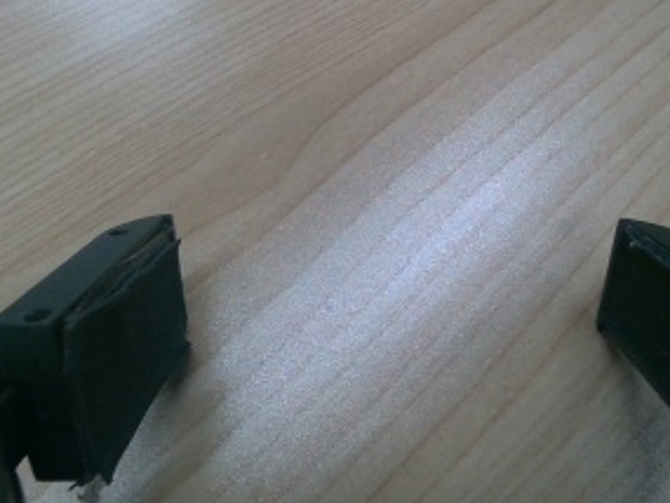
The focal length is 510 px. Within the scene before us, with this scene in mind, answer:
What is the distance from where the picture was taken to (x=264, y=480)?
0.090 meters

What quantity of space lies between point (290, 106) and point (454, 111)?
4.0cm

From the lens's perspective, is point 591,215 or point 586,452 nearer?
point 586,452

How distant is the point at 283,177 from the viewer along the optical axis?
0.116 meters

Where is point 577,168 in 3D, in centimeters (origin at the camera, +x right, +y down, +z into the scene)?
(5.7, -2.0, 11.7)

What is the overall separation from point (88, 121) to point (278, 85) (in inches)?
1.81

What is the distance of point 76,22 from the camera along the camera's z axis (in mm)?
137

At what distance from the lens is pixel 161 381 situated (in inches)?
3.31

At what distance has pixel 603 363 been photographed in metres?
0.098

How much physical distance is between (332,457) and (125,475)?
0.120ft

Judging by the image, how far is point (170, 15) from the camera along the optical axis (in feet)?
0.452

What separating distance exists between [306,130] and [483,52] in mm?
52

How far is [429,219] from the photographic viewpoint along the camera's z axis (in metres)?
0.111

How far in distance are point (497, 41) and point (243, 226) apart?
0.083 m

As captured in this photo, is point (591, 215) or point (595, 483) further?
point (591, 215)

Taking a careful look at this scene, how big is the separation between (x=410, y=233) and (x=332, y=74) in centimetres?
4.8

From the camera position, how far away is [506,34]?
0.134 metres

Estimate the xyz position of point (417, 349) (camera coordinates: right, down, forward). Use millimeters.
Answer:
(16, 19, 99)

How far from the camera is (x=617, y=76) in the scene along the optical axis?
5.03 inches

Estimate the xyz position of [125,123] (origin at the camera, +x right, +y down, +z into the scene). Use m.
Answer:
(-0.050, -0.030, 0.123)

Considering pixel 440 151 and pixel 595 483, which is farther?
pixel 440 151
